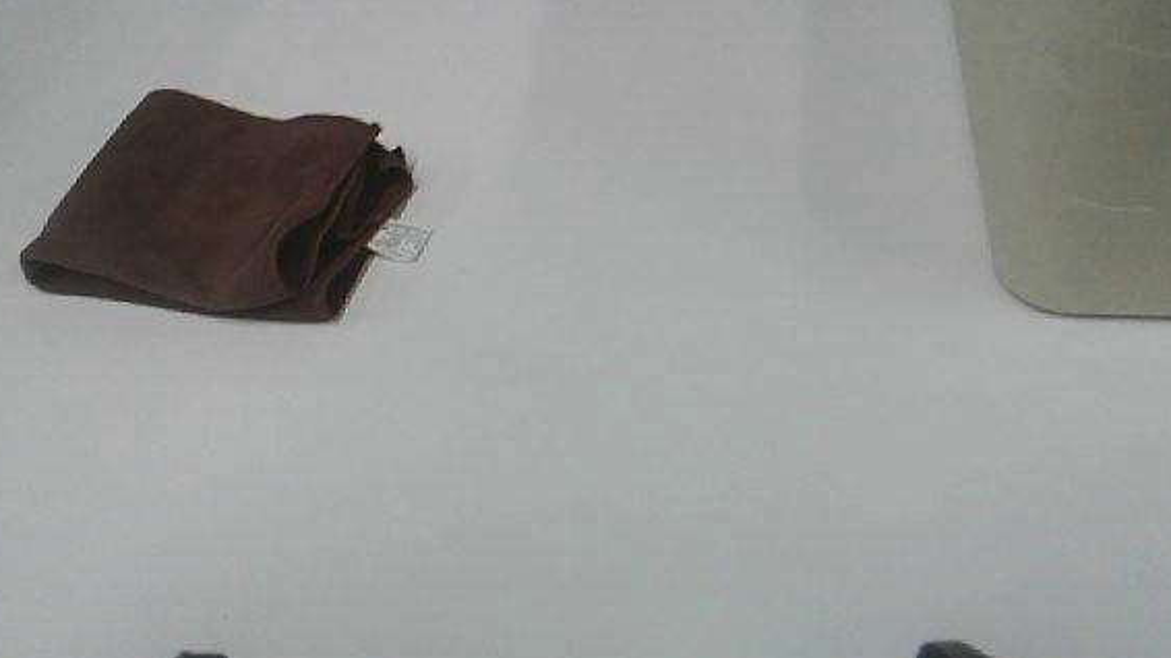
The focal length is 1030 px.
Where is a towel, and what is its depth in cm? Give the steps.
Pixel: (220, 201)
Edges: (72, 186), (427, 235)
Span in pixels = √((427 − 72)² + (235 − 186)²) = 358 px
Real span ≈ 18.7 cm
Distance = focal length × real span ÷ span in pixels = 1030 × 18.7 ÷ 358 = 53.8 cm
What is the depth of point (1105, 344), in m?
0.437
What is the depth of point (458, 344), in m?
0.474
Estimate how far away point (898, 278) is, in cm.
47.3
